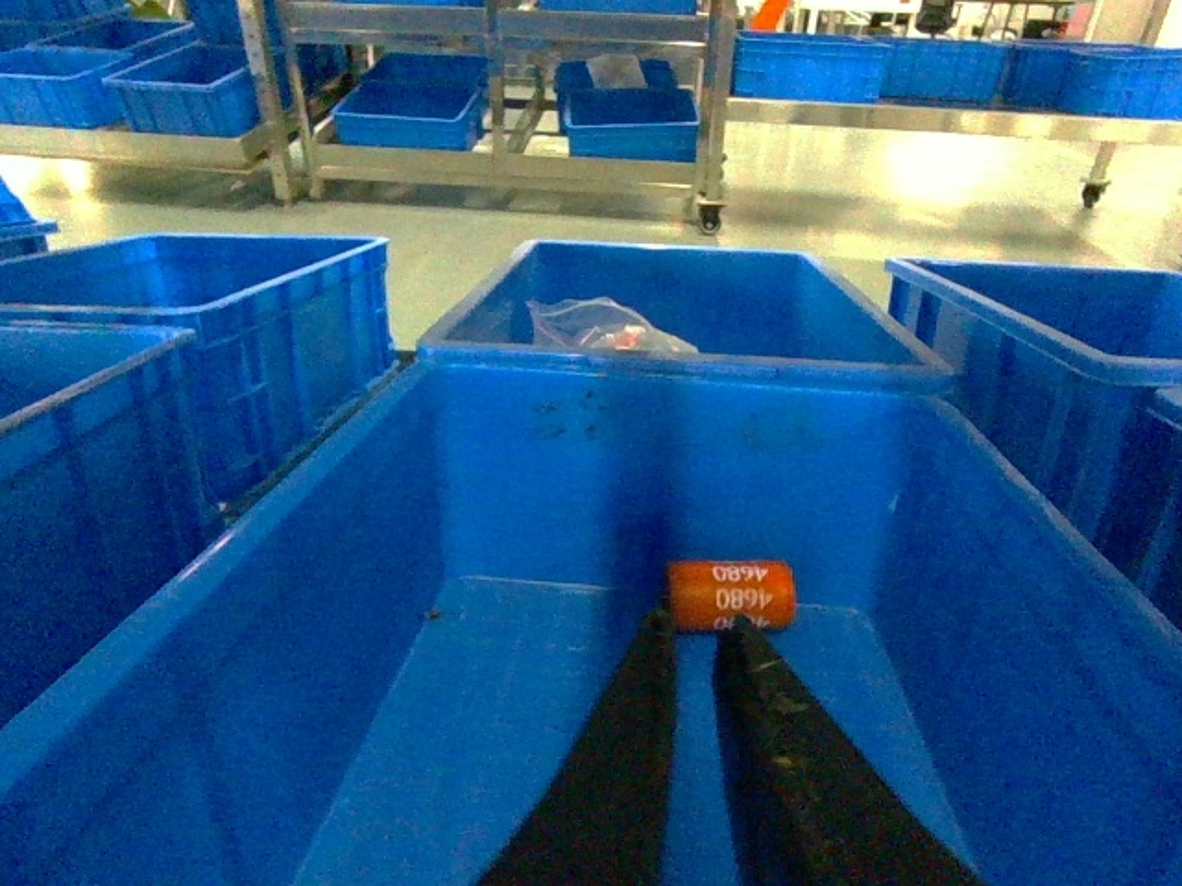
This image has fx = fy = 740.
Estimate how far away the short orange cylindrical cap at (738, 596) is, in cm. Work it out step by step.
Real size ≈ 7.7 cm
Endpoints: (669, 596), (795, 596)
Size in pixels = 795 − 669 = 126 px
Depth = focal length × real size / size in pixels = 740 × 7.7 / 126 = 45.2 cm
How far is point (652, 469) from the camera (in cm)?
46.9
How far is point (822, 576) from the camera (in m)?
0.487
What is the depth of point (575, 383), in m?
0.452
